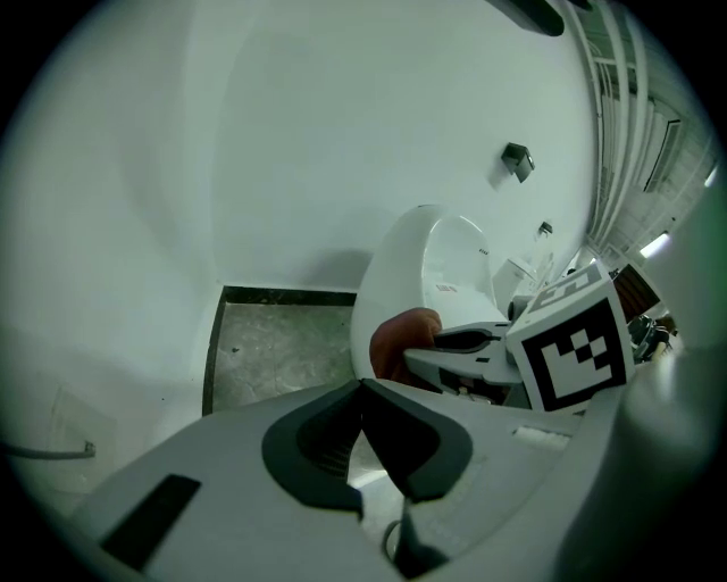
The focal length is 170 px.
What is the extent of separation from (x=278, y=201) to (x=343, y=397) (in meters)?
0.58

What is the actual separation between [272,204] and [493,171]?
1.00 meters

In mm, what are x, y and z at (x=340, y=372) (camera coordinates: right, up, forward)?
(-82, -303, 609)

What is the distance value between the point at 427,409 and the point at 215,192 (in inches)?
25.92

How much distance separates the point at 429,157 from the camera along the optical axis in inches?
20.48

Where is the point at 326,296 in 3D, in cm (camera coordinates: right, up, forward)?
(-16.7, -2.0, 79.8)

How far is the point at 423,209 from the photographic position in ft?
1.29

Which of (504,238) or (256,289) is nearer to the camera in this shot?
(256,289)

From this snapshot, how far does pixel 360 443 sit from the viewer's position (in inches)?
17.05

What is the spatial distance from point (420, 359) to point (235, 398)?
0.56 meters

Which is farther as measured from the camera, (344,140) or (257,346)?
(257,346)

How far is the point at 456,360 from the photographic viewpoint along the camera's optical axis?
0.13 m

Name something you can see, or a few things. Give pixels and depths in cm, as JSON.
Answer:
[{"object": "wall", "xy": [284, 148], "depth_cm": 37.7}]

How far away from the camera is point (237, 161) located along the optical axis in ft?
1.15

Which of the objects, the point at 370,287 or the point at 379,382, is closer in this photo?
the point at 379,382

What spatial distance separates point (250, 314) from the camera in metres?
0.64

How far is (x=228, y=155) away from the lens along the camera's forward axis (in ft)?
1.07

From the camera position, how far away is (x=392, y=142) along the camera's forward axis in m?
0.45
